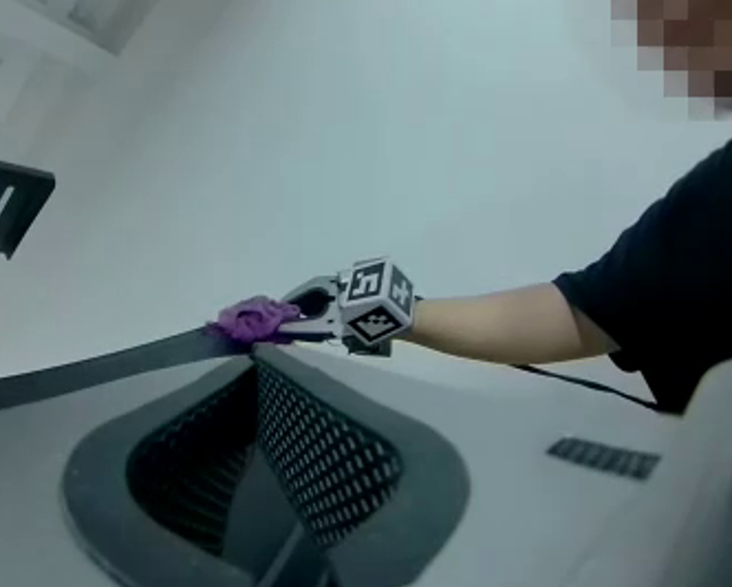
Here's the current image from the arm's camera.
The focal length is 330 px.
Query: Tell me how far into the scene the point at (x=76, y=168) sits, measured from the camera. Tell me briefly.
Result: I'd say 32.9 inches.
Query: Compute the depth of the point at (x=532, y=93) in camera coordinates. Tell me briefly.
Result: It's about 29.1 inches away.
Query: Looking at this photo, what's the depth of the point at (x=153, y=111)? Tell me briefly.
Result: 30.8 inches.
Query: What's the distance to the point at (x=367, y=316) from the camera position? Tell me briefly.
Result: Around 16.3 inches.
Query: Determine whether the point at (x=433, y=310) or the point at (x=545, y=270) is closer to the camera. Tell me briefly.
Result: The point at (x=433, y=310) is the nearer one.
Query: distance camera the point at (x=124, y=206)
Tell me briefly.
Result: 33.4 inches from the camera.
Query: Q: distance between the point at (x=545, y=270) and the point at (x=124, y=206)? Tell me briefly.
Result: 47.8 inches or so.
